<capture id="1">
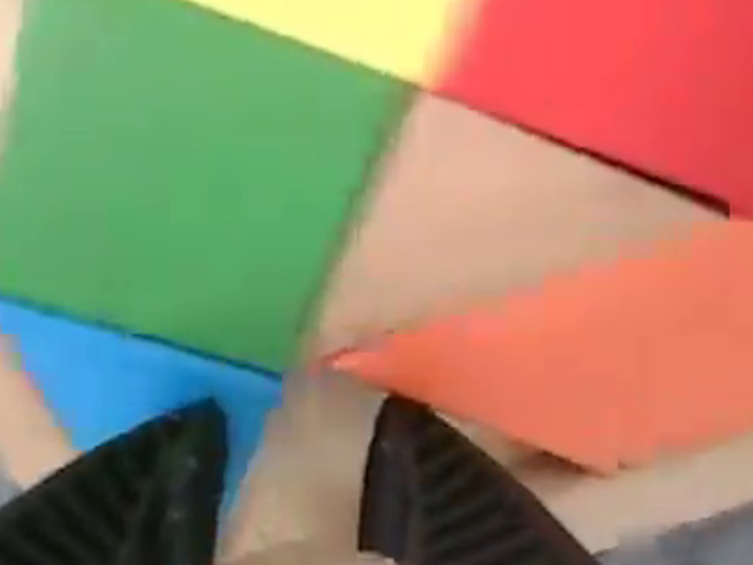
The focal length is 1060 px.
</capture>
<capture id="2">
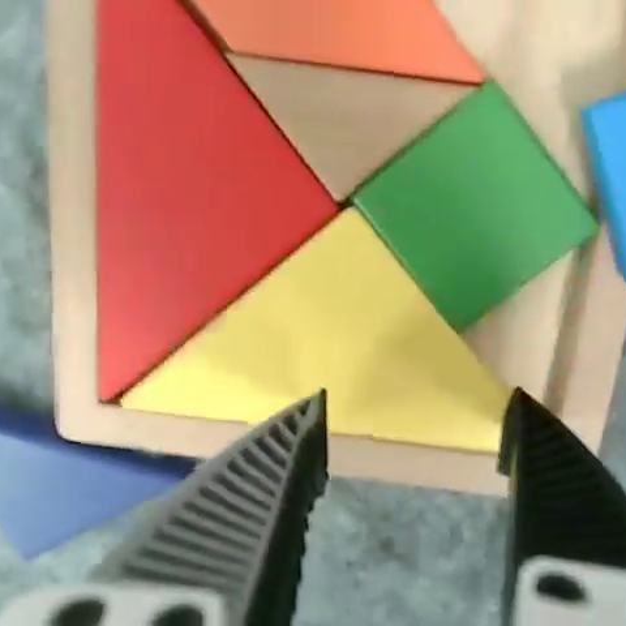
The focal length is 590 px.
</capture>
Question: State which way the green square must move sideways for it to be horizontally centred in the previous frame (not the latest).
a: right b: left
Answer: a

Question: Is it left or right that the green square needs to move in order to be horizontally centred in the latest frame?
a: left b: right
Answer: a

